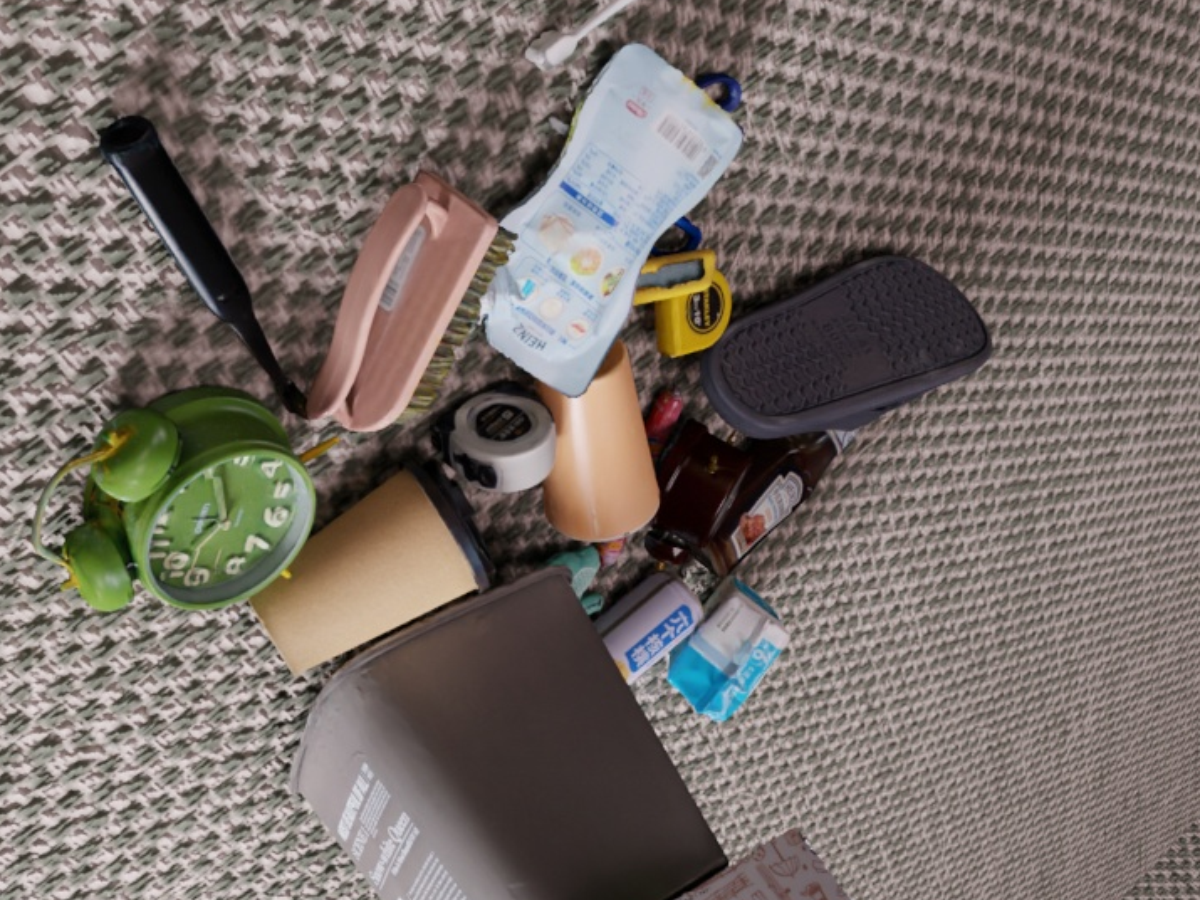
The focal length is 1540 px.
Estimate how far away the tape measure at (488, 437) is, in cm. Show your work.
Endpoints: (435, 437), (556, 437)
Real size: about 7.4 cm
Apparent size = 556 - 435 = 121 px
Depth = focal length * real size / apparent size = 1540 * 7.4 / 121 = 94.2 cm
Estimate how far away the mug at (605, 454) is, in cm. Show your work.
Endpoints: (612, 346), (648, 523)
Real size: about 11.6 cm
Apparent size = sqrt((648 - 612)^2 + (523 - 346)^2) = 181 px
Depth = focal length * real size / apparent size = 1540 * 11.6 / 181 = 98.7 cm
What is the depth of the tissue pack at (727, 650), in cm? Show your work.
Endpoints: (767, 602), (690, 706)
Real size: about 10.1 cm
Apparent size = sqrt((767 - 690)^2 + (706 - 602)^2) = 129 px
Depth = focal length * real size / apparent size = 1540 * 10.1 / 129 = 120.6 cm
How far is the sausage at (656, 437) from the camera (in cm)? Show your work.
Endpoints: (674, 387), (603, 566)
Real size: about 13.6 cm
Apparent size = sqrt((674 - 603)^2 + (566 - 387)^2) = 193 px
Depth = focal length * real size / apparent size = 1540 * 13.6 / 193 = 108.5 cm
